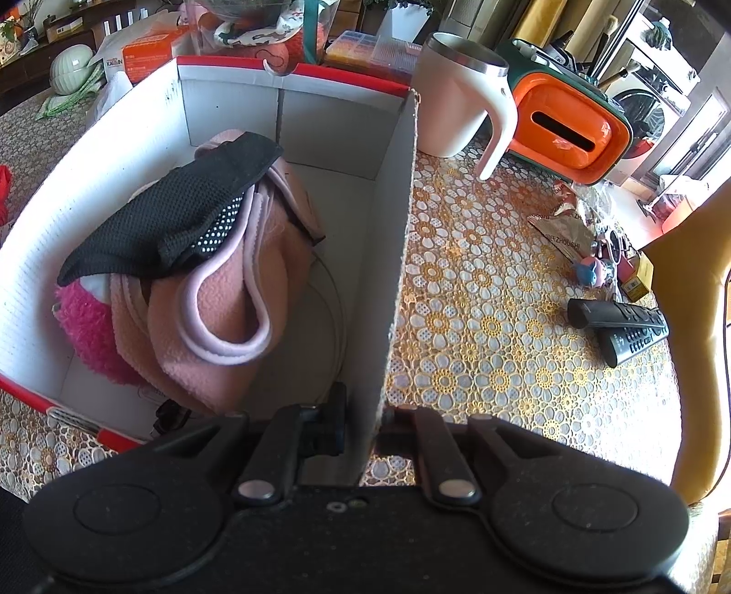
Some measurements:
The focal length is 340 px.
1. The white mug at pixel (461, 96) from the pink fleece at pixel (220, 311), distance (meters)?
approximately 0.292 meters
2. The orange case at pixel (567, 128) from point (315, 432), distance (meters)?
approximately 0.433 meters
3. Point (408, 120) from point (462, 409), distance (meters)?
approximately 0.207 meters
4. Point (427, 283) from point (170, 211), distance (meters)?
approximately 0.200 meters
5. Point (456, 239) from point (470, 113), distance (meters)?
approximately 0.133 meters
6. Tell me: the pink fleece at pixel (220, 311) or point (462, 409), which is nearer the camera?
the pink fleece at pixel (220, 311)
